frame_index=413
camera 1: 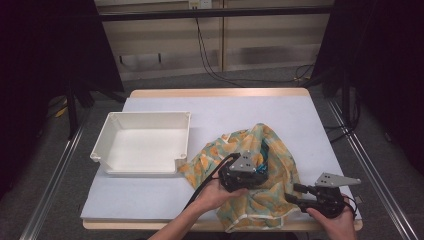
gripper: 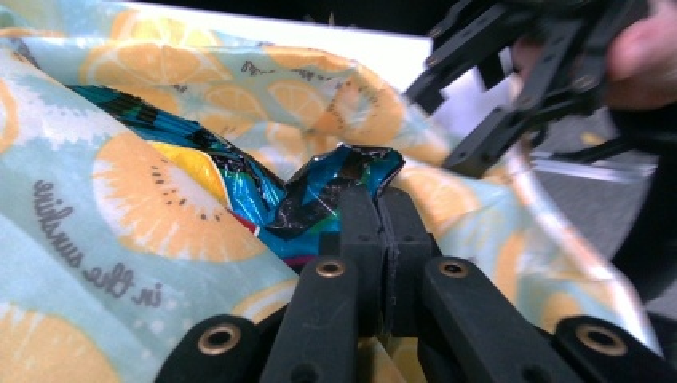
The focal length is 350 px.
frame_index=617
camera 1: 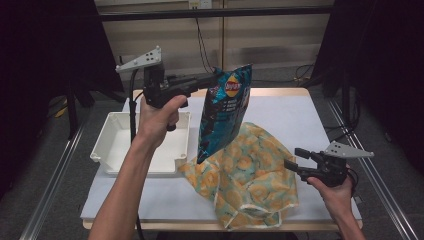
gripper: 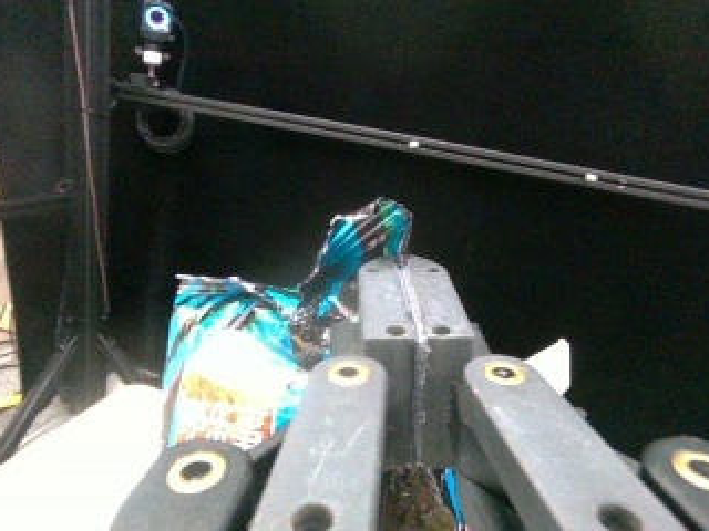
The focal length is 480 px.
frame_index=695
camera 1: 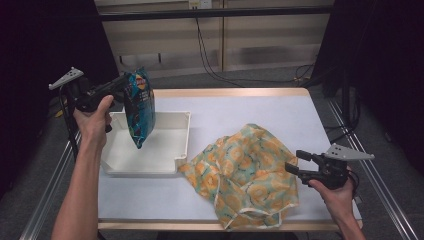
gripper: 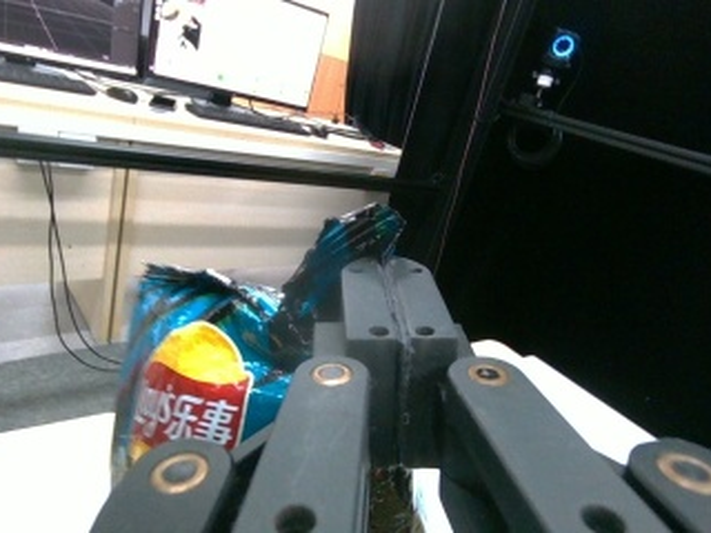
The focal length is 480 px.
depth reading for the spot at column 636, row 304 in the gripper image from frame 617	122 centimeters
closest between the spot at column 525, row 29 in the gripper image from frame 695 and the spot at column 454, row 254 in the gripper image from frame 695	the spot at column 525, row 29 in the gripper image from frame 695
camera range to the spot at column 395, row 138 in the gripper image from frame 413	19 centimeters
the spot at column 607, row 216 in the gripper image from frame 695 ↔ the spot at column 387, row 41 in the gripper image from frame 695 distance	126 centimeters
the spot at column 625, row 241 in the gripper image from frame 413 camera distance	34 centimeters
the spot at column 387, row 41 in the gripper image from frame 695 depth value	215 centimeters
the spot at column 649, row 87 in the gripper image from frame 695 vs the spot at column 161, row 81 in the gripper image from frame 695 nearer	the spot at column 649, row 87 in the gripper image from frame 695
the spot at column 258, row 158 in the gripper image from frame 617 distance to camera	141 centimeters
